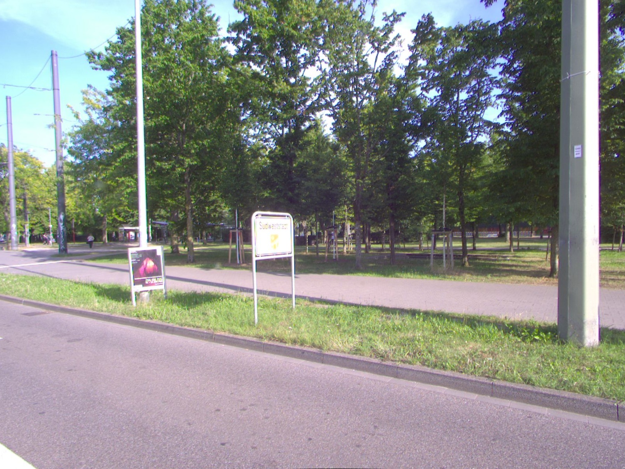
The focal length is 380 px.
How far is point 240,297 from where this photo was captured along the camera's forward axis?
28.0 feet

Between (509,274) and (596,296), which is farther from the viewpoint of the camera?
(509,274)

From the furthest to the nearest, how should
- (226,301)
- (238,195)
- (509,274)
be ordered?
(238,195)
(509,274)
(226,301)

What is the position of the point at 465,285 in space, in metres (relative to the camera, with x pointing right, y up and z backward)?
(3.64, -1.17, -8.88)

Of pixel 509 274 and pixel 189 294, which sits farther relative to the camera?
pixel 509 274

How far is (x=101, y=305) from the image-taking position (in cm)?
860

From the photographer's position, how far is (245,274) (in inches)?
490

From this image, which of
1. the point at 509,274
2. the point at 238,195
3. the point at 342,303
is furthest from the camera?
the point at 238,195

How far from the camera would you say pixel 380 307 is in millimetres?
6807

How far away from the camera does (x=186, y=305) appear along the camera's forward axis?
7.92 m

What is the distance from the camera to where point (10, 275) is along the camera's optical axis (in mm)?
14621

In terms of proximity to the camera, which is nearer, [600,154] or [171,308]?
[600,154]

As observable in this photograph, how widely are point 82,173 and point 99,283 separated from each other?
15477mm

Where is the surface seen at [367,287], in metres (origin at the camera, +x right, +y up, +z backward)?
(1.34, -1.22, -9.11)

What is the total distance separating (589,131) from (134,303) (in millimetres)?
8431

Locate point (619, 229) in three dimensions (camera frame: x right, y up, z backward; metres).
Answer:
(7.31, 0.11, -8.70)

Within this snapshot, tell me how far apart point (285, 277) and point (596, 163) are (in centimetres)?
850

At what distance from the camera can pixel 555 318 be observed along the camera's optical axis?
18.7 ft

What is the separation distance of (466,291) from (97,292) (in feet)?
29.2

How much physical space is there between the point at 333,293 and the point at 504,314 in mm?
3638

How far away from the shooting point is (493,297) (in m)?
7.52

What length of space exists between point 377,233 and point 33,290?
130ft

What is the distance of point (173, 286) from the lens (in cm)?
1021
